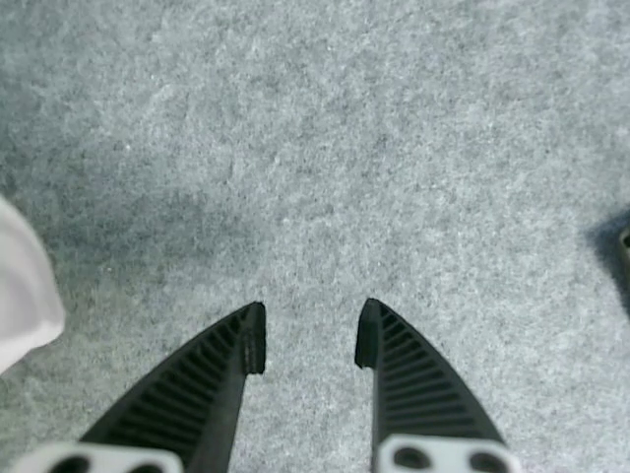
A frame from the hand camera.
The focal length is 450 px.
- the point at column 618, row 451 z distance from camera (centimetres): 19.4
- farther of the point at column 242, row 73 and the point at column 386, row 432: point at column 242, row 73
- the point at column 197, row 21 depth value (centimetres): 17.7
- depth at the point at column 146, row 154 (centimetres): 18.4
- dist the point at column 146, row 154 to the point at column 587, row 223 (centimetres): 18.2
